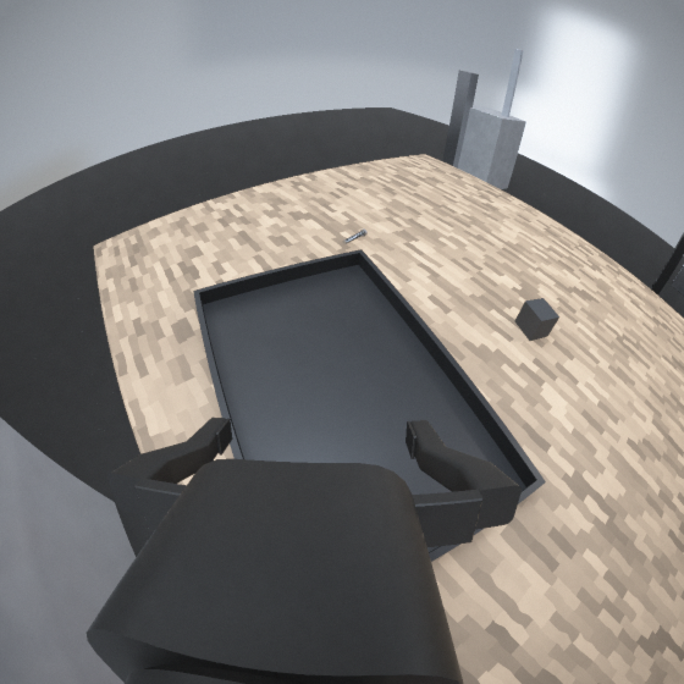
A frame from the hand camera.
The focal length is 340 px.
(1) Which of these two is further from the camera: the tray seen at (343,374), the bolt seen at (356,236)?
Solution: The bolt.
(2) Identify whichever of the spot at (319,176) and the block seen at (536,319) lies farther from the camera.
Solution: The spot at (319,176).
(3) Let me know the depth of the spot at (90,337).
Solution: 121.8 centimetres.
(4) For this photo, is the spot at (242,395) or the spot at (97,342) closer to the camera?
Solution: The spot at (242,395).
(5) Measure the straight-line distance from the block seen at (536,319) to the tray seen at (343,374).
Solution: 19.5 centimetres.
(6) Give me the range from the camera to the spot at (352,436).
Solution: 23.3 centimetres.
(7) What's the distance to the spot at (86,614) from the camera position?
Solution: 33.7 centimetres.
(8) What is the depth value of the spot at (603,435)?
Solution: 23.7 centimetres.
